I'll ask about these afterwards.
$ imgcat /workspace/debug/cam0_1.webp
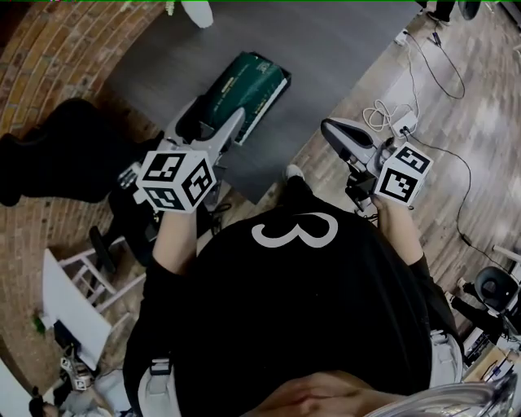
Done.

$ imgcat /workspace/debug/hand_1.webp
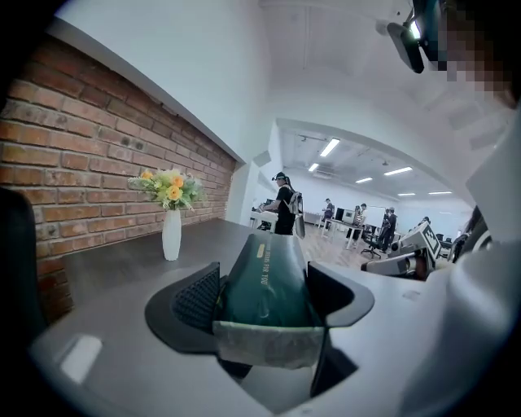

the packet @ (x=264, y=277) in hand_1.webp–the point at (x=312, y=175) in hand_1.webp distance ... 557 cm.
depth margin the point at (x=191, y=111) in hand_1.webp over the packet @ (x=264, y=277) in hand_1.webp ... 36 cm.
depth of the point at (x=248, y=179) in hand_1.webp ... 134 cm.
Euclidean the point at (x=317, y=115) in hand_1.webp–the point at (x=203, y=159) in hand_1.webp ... 143 cm.
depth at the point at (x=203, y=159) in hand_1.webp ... 84 cm.
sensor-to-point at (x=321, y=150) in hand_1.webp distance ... 354 cm.
